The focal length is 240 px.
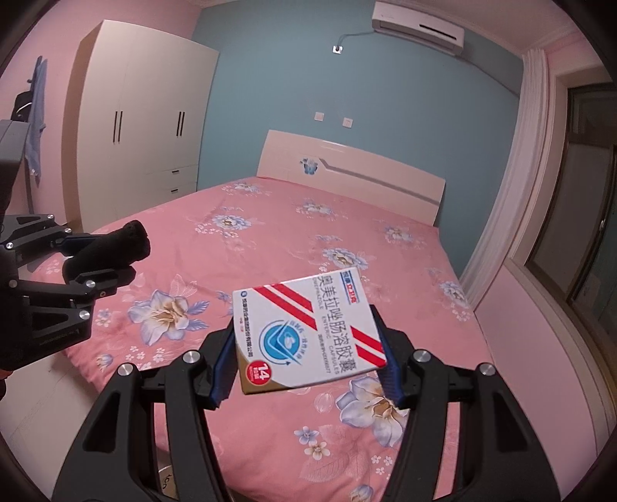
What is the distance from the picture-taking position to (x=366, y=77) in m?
1.71

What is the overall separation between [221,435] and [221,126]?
277.3 cm

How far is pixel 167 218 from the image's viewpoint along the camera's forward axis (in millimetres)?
1051

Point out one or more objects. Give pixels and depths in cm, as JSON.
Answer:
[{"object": "white wardrobe", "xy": [146, 123], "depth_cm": 157.7}, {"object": "white medicine box", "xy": [308, 331], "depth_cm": 9.0}]

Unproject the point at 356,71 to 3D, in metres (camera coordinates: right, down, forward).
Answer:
(0.469, -1.707, 1.711)

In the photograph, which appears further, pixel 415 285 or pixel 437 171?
pixel 437 171

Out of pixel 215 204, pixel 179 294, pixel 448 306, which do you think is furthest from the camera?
pixel 215 204

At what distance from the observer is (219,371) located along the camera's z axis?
7.3 centimetres

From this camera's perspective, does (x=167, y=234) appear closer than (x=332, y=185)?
Yes

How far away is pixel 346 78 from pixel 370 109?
1.302ft

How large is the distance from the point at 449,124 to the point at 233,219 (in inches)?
79.48

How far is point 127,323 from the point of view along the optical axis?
48.6 cm

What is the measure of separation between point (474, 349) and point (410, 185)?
1.64 metres

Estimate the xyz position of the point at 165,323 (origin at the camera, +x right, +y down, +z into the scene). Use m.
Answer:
(-0.377, 0.187, 0.534)

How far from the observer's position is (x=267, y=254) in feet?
3.20

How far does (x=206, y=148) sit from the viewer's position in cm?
244.7

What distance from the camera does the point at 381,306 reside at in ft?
2.67

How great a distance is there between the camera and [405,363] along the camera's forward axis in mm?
74
